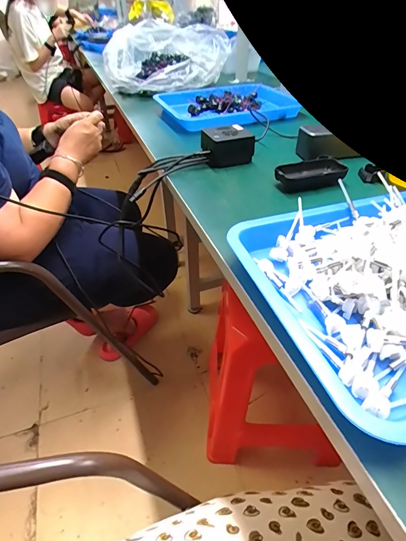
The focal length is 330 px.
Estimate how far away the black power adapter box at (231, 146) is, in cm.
60.1
